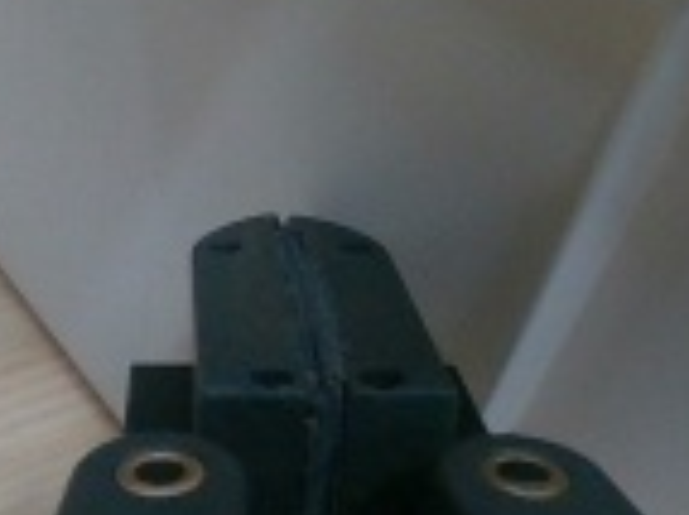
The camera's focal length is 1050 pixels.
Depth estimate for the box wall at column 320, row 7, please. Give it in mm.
Around 92 millimetres.
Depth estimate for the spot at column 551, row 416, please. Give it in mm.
Around 94 millimetres.
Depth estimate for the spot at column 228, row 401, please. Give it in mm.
Around 78 millimetres.
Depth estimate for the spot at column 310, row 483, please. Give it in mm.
Around 80 millimetres.
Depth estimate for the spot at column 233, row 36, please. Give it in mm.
Around 100 millimetres.
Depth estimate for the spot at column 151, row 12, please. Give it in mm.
Around 111 millimetres.
